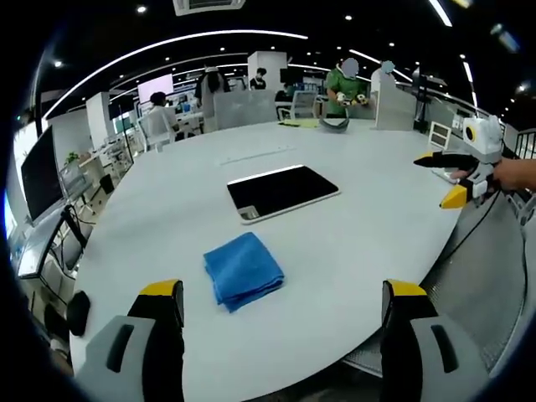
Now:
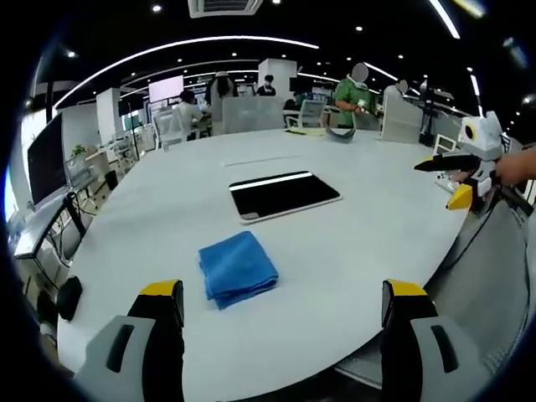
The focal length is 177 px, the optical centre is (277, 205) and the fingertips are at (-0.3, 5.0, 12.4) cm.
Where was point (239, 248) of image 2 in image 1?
[244, 250]
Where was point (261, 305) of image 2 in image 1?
[268, 306]
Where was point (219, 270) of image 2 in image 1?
[225, 274]
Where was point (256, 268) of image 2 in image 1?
[262, 269]
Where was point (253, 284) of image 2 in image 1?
[260, 285]
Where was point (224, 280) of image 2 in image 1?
[231, 284]
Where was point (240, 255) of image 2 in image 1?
[245, 257]
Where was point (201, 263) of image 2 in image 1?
[207, 267]
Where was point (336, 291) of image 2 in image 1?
[339, 287]
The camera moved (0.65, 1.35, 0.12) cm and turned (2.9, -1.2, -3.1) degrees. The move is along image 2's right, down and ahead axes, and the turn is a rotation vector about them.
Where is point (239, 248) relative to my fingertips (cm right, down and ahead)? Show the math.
Same point in image 1: (244, 250)
Lens distortion: small
Without the rotation = (244, 250) rotated by (-2.9, 1.2, 3.1) degrees = (245, 258)
Parallax in y = 258 - 248 = 10 px
Pixels from centre = 258 - 205 = 53 px
Depth = (focal length × move down - pixels from centre × move ahead) / parallax = (177 × 1.35 - 53 × 0.12) / 10 = (238.95 - 6.36) / 10 = 232.59 / 10 = 23.3 cm
Right of the camera ≈ -5.1 cm
Down from the camera ≈ 5.8 cm
From the fingertips = (right, down, depth) - fingertips = (-5.1, 5.8, 23.3) - (-0.3, 5.0, 12.4) = (-4.8, 0.8, 10.9) cm
Between the fingers? no
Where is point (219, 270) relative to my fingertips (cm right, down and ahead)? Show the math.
Same point in image 1: (225, 274)
Lens distortion: small
Without the rotation = (225, 274) rotated by (-2.9, 1.2, 3.1) degrees = (224, 281)
Parallax in y = 281 - 270 = 11 px
Pixels from centre = 281 - 205 = 76 px
Depth = (focal length × move down - pixels from centre × move ahead) / parallax = (177 × 1.35 - 76 × 0.12) / 11 = (238.95 - 9.12) / 11 = 229.83 / 11 = 20.9 cm
Right of the camera ≈ -7.5 cm
Down from the camera ≈ 8.5 cm
From the fingertips = (right, down, depth) - fingertips = (-7.5, 8.5, 20.9) - (-0.3, 5.0, 12.4) = (-7.2, 3.5, 8.5) cm
Between the fingers? no
